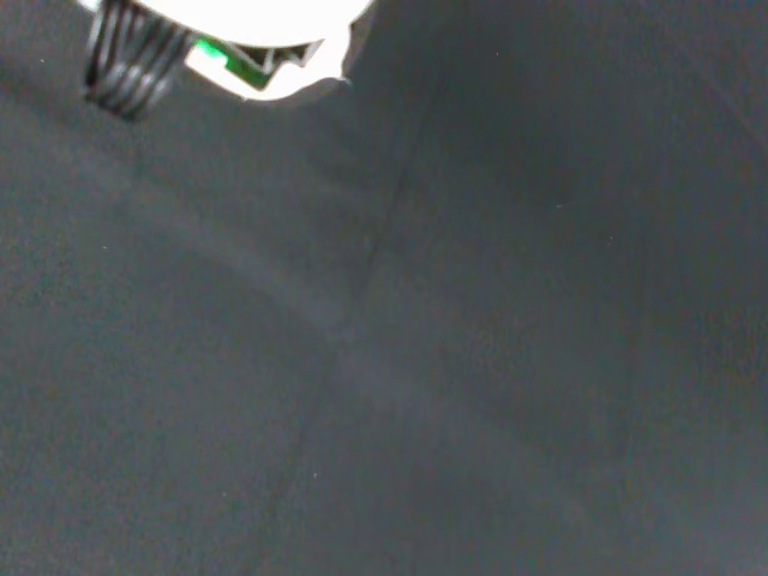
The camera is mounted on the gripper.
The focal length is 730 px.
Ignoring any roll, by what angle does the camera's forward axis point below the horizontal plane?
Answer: 51°
